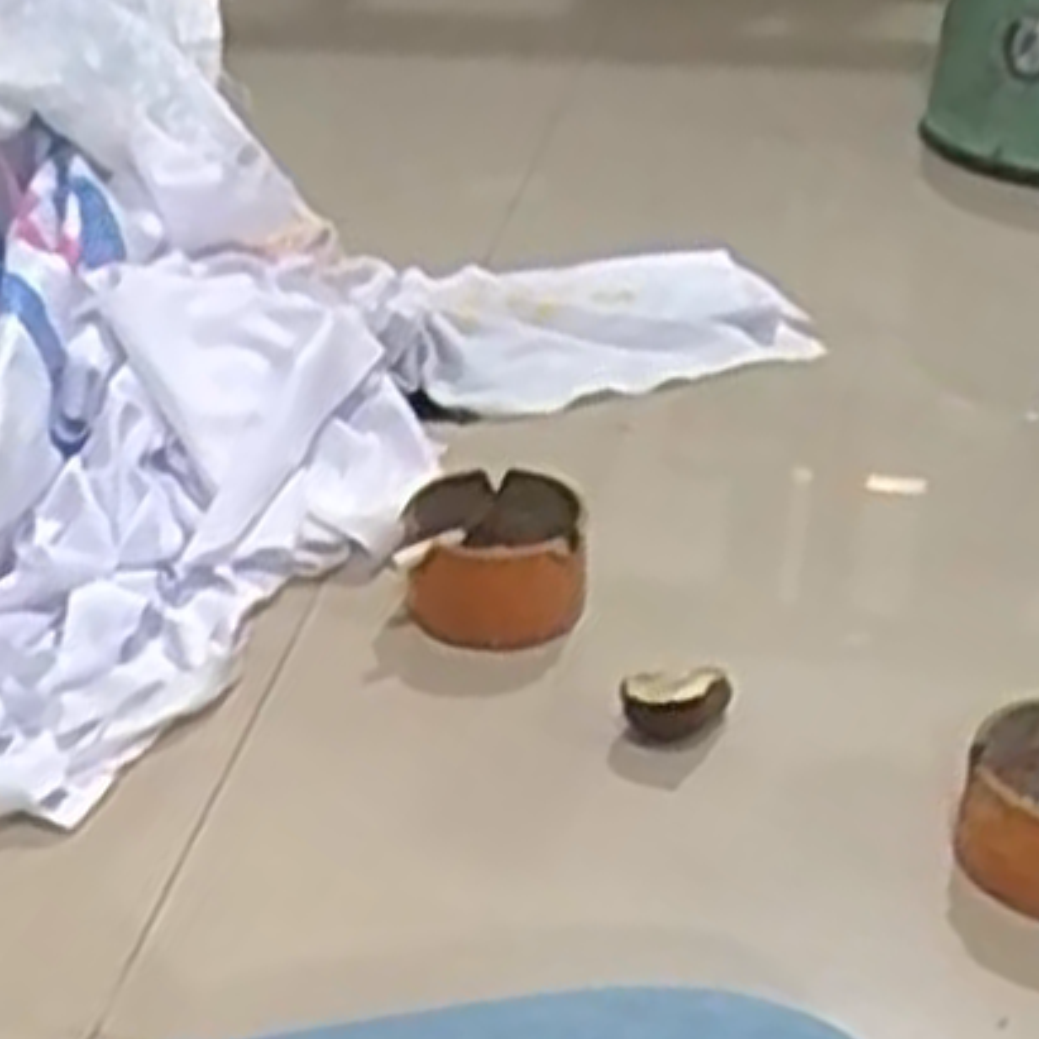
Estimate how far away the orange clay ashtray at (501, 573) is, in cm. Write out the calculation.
Edge pixels: (391, 558), (587, 558)
Actual size ≈ 9.2 cm
Size in the image = 587 − 391 = 196 px
Focal length ≈ 1880 px
Depth = focal length × actual size ÷ size in the image = 1880 × 9.2 ÷ 196 = 88.2 cm
